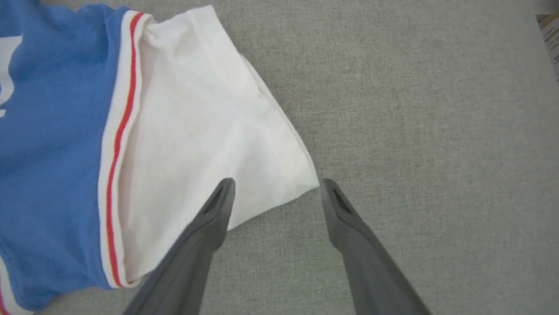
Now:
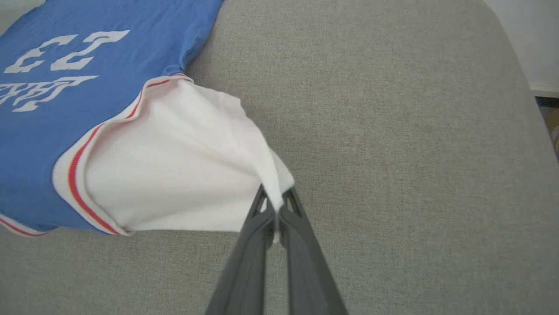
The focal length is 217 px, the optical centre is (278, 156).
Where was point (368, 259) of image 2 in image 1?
[387, 204]
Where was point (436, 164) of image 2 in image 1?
[450, 85]
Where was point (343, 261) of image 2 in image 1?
[360, 212]
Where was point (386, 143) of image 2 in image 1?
[393, 65]
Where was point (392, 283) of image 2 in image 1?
[415, 226]
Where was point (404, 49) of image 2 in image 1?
out of view
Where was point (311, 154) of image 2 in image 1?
[305, 88]
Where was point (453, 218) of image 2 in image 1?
[471, 145]
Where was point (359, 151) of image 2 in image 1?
[363, 78]
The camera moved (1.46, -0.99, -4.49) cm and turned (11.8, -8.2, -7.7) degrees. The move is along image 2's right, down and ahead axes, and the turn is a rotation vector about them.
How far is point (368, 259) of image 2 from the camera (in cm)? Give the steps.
Same point in image 1: (387, 204)
Lens distortion: small
With the camera's turn undone = (387, 204) rotated by (-11.8, 8.2, 7.7) degrees = (428, 280)
Parallax in x = 428 − 368 = 60 px
Pixels from centre = 428 − 278 = 150 px
Depth = (focal length × move right − pixels from centre × move ahead) ÷ parallax = (217 × 1.46 − 150 × (-4.49)) ÷ 60 = (316.82 − (-673.5)) ÷ 60 = 990.32 ÷ 60 = 16.5 cm
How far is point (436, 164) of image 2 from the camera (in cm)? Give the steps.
Same point in image 1: (450, 85)
Lens distortion: small
With the camera's turn undone = (450, 85) rotated by (-11.8, 8.2, 7.7) degrees = (505, 153)
Parallax in x = 505 − 436 = 69 px
Pixels from centre = 505 − 278 = 227 px
Depth = (focal length × move right − pixels from centre × move ahead) ÷ parallax = (217 × 1.46 − 227 × (-4.49)) ÷ 69 = (316.82 − (-1019.23)) ÷ 69 = 1336.05 ÷ 69 = 19.4 cm
